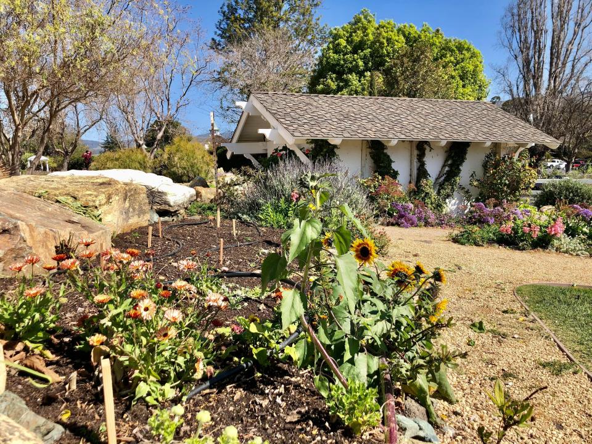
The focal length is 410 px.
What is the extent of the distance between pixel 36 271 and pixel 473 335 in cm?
414

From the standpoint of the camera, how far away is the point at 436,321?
104 inches

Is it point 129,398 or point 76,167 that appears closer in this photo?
point 129,398

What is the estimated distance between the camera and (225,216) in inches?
345

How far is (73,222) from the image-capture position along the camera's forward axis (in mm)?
4590

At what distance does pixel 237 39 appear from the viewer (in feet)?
102

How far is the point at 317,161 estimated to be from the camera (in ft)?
39.5

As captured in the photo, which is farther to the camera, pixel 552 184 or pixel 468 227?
pixel 552 184

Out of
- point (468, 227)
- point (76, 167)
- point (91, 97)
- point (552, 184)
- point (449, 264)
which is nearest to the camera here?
point (449, 264)

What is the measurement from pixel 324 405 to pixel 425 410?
2.35 ft

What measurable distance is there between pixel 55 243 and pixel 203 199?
6.84 metres

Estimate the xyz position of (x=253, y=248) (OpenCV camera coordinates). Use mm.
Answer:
(-587, 373, 5676)

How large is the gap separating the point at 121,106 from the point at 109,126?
279cm

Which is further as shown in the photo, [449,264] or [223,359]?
[449,264]

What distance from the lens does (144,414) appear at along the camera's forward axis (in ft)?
6.49

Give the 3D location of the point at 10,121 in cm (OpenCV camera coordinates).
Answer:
(-911, -321, 1302)

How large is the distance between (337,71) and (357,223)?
28689 millimetres

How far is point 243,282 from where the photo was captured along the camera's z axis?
415 centimetres

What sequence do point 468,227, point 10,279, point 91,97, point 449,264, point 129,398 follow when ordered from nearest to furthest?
point 129,398 < point 10,279 < point 449,264 < point 468,227 < point 91,97

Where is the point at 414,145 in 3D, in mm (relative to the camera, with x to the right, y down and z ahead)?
(3932, -2543, 13531)

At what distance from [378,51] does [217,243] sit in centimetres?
2644

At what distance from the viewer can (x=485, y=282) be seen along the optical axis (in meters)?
5.86

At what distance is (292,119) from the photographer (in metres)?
12.4
